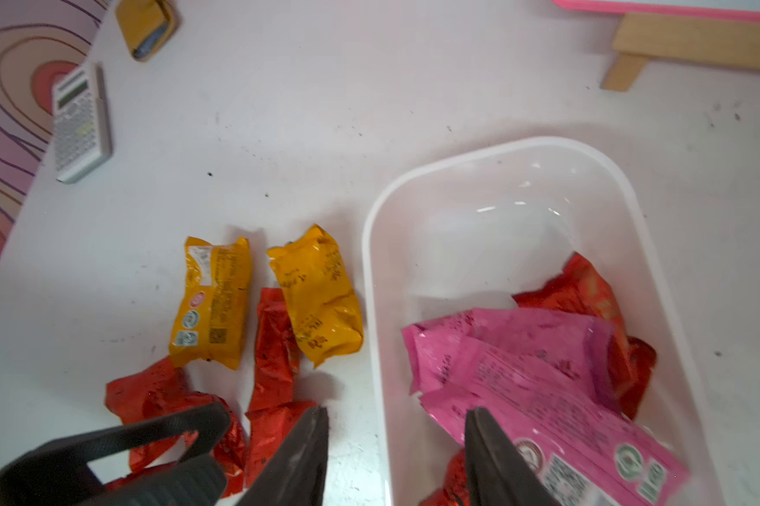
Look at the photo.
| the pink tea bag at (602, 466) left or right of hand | right |
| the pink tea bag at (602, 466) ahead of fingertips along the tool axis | 2.2 centimetres |
